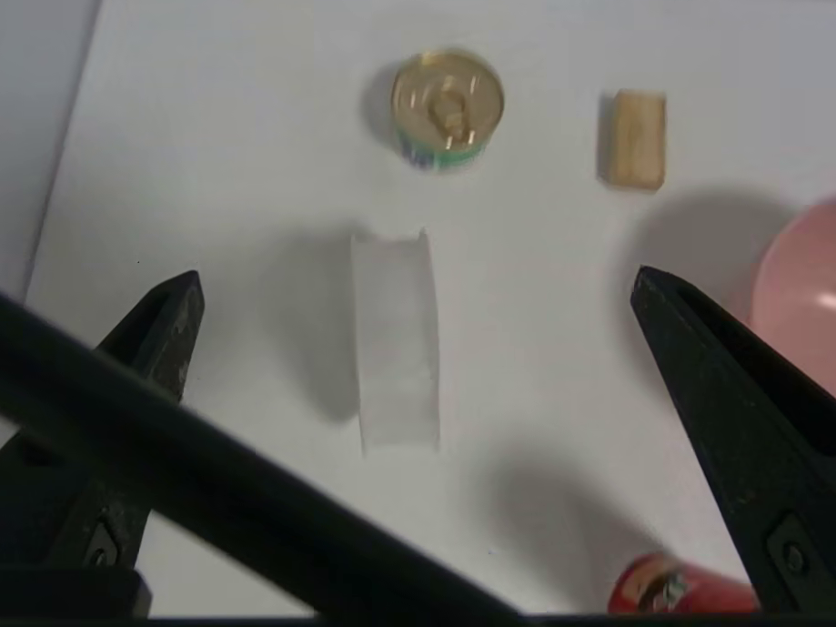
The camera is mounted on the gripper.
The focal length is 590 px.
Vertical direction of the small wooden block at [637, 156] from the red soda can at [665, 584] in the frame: up
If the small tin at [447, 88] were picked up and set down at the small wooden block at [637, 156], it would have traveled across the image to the right.
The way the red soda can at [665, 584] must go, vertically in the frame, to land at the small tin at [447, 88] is up.
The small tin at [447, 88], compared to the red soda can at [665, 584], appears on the left side in the image.
